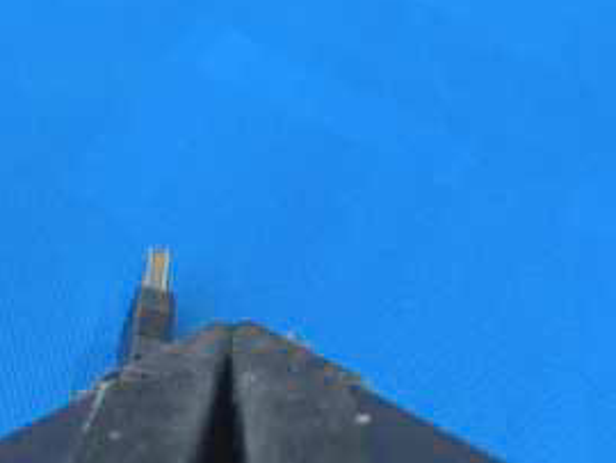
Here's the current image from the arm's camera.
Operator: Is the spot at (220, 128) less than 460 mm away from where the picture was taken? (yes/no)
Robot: yes
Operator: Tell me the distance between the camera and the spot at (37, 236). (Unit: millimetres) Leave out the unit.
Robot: 289
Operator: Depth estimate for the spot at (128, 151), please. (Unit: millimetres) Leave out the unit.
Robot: 308
